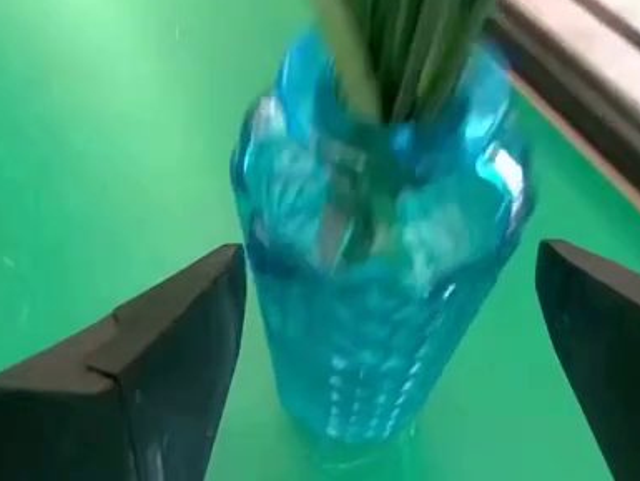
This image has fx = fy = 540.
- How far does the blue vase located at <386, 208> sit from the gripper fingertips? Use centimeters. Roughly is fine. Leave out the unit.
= 3
